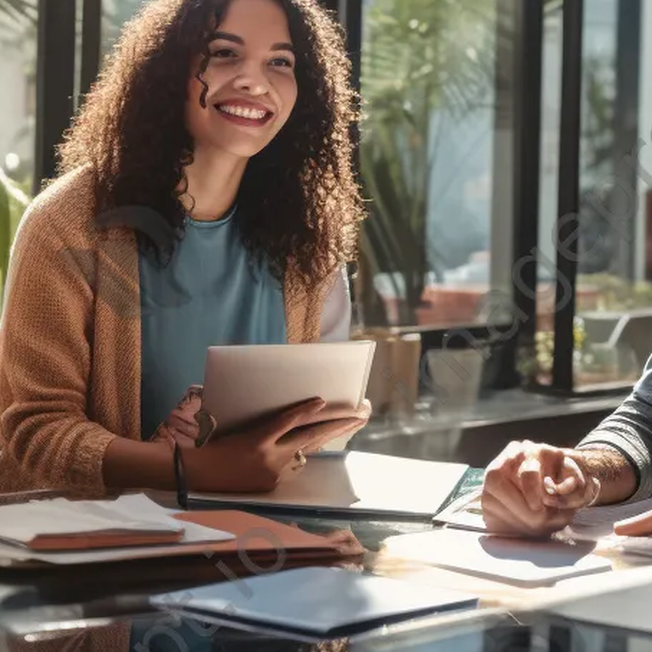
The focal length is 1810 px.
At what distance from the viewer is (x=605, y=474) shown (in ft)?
7.49

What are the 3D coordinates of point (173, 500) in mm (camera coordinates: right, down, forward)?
(-179, 203, 2131)

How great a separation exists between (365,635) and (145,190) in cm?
129

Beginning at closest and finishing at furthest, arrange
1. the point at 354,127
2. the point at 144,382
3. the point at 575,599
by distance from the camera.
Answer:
the point at 575,599 < the point at 144,382 < the point at 354,127

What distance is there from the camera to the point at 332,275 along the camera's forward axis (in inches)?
115

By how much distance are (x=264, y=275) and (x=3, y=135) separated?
1.11 m

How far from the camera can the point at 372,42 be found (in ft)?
14.4

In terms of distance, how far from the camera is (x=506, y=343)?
15.8ft

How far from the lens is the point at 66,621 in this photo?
4.92 ft

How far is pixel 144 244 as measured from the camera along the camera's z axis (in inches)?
103

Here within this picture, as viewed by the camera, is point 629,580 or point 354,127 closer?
point 629,580

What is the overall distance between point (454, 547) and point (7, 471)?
825mm

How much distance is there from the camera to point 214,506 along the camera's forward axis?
6.84 ft

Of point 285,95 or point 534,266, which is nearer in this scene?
point 285,95

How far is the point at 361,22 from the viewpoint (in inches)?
170

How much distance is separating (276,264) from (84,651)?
1448mm

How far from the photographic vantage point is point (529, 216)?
15.7 ft

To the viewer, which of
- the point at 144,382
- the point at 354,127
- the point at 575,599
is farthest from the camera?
the point at 354,127

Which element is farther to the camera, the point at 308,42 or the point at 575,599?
the point at 308,42

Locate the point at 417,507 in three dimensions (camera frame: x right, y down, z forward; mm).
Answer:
(103, 205, 2085)

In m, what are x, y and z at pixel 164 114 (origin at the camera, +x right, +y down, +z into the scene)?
(-0.25, -0.32, 2.75)

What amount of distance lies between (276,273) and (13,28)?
119 cm

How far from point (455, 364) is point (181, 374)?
203 centimetres
